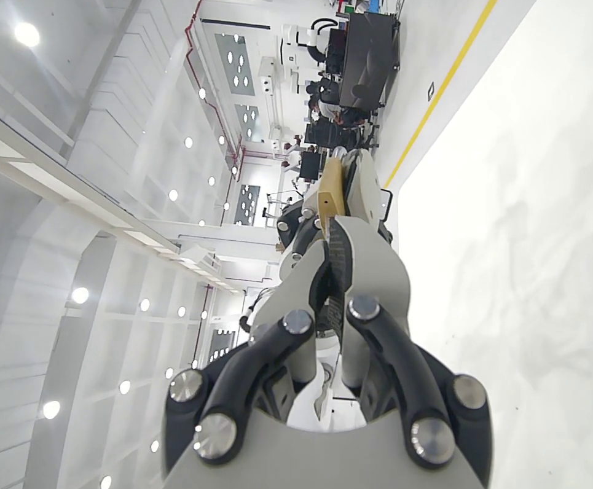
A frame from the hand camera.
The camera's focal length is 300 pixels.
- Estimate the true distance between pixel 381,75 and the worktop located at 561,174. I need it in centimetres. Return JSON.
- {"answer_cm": 382.8}
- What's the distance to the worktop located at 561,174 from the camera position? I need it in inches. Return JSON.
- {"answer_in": 9.4}
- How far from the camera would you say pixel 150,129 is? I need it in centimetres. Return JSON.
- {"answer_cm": 446.2}
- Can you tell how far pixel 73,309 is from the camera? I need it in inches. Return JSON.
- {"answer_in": 146.5}
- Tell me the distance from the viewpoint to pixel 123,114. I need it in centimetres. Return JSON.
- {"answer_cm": 394.8}
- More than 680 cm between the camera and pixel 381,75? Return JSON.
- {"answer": false}
